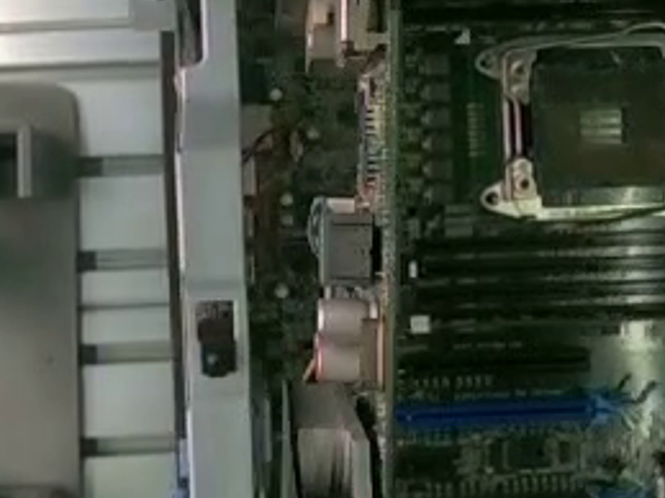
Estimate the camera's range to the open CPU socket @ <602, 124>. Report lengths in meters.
0.422 m
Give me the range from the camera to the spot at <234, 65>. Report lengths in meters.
0.279 m
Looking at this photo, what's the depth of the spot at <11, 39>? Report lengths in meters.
0.427 m
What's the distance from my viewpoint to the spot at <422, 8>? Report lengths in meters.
0.417 m
